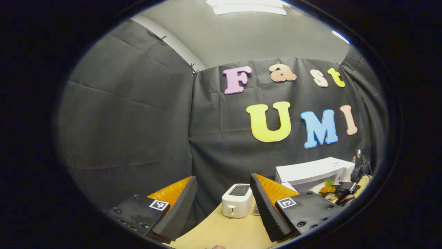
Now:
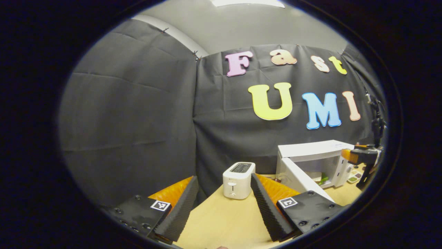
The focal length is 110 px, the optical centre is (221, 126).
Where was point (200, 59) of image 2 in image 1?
[197, 73]
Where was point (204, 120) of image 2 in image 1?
[200, 141]
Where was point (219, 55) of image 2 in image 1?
[216, 69]
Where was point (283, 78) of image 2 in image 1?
[282, 97]
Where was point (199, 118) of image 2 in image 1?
[195, 138]
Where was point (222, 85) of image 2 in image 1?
[220, 104]
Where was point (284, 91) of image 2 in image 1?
[283, 111]
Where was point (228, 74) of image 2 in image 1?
[226, 91]
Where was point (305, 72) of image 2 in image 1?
[304, 89]
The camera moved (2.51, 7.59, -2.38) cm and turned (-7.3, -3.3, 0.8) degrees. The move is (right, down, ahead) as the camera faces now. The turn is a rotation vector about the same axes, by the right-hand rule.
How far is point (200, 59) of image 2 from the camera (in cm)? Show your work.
Same point in image 1: (197, 73)
Lens distortion: too large to triangulate
Depth by eye ≈ 111.2 cm
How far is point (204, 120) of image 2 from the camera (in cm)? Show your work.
Same point in image 1: (200, 141)
Lens distortion: small
With the camera's turn undone = (200, 141) rotated by (7.3, 3.3, -0.8) degrees = (207, 127)
Disparity in y = 127 − 120 = 7 px, too small to triangulate
Depth by eye ≈ 92.9 cm
